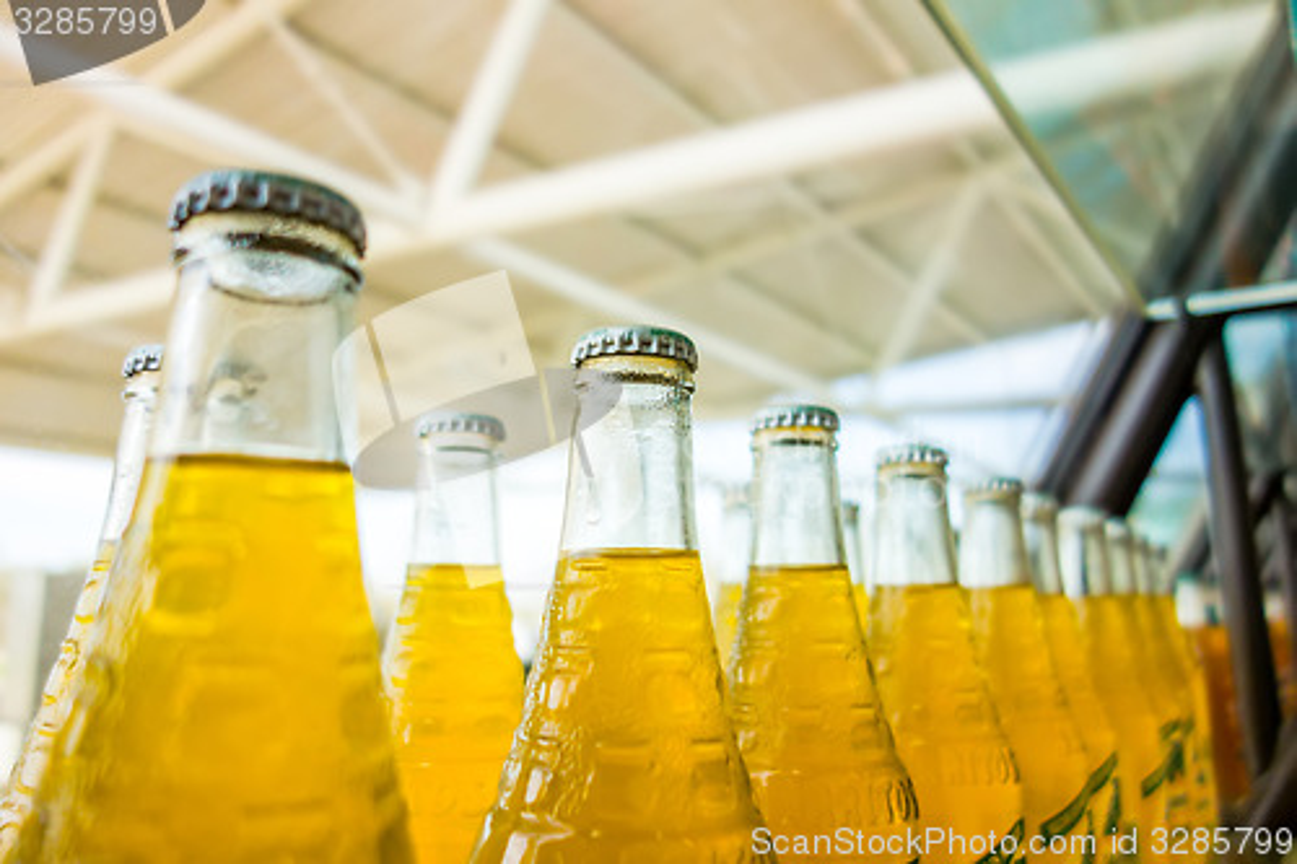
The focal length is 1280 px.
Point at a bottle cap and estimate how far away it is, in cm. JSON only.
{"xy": [268, 201], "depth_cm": 21.8}
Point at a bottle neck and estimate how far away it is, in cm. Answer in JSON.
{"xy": [258, 341], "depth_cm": 22.7}
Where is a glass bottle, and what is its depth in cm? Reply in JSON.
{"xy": [1075, 670], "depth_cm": 50.1}
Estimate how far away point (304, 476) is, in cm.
22.5
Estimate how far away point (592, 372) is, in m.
0.282
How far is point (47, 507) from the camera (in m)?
0.410
